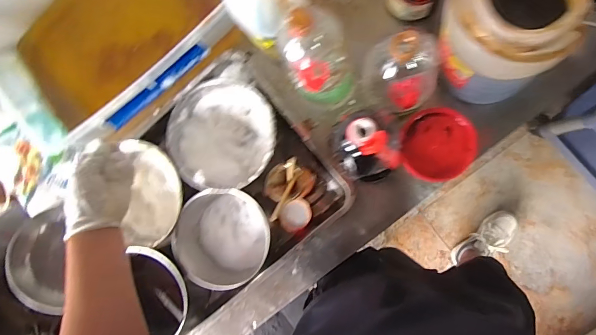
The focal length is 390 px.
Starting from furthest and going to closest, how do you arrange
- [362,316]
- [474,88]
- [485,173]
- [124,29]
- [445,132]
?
[485,173], [124,29], [445,132], [474,88], [362,316]

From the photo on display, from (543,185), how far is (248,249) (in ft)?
3.78

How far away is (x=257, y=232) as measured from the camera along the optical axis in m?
0.78

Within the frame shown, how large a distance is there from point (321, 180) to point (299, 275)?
7.64 inches

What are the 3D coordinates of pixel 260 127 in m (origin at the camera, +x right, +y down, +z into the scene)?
(-0.073, -0.080, 0.782)

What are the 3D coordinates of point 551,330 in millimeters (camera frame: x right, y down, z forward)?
(916, 589, 1325)

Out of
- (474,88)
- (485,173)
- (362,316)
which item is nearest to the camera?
(362,316)

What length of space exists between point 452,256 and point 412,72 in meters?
1.05

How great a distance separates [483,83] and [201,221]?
0.58 meters

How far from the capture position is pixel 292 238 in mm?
767

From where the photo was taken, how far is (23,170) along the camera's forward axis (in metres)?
0.78

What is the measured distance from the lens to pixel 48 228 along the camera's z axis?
77.5 centimetres

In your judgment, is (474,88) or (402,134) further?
(402,134)

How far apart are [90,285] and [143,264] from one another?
0.39 m

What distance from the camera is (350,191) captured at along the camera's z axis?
2.321 ft

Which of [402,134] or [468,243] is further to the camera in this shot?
[468,243]

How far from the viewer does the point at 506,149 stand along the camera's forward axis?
4.634 ft

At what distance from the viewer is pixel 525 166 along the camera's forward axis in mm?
1382

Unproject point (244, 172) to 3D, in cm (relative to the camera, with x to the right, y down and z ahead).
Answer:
(-10.5, 1.0, 78.2)

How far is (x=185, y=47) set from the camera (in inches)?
27.08

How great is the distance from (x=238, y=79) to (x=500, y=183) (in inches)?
43.06

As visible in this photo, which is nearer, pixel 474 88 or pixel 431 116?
pixel 474 88

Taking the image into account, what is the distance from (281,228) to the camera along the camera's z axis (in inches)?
30.22
